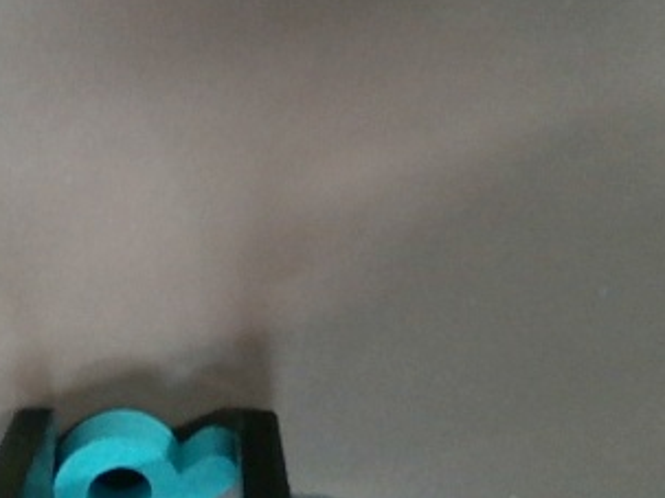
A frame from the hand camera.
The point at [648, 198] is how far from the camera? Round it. It's roughly 0.16 m from the lens.
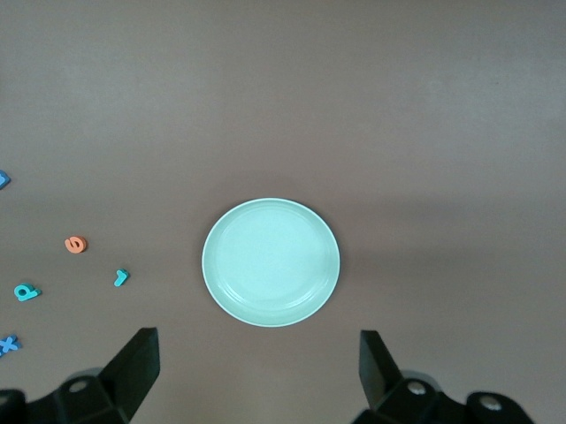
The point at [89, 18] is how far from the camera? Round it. It's roughly 0.44 m from the lens.
